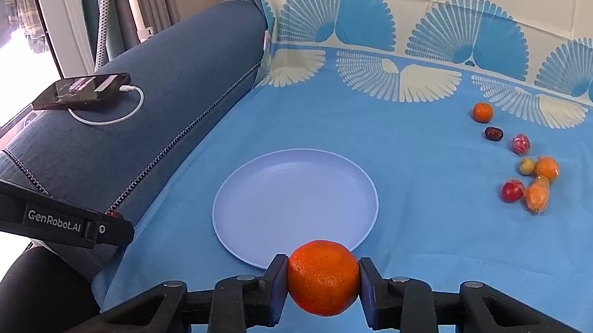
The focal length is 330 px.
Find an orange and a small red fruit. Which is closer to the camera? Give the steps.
Orange: pixel (323, 270), depth ≈ 13.0 cm
Small red fruit: pixel (512, 190), depth ≈ 40.1 cm
Comparison: 13.0 < 40.1
Closer: orange
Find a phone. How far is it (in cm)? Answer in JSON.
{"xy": [84, 92], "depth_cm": 35.4}
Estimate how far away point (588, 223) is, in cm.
36.2
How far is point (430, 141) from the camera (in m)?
0.516
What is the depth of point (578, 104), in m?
0.579
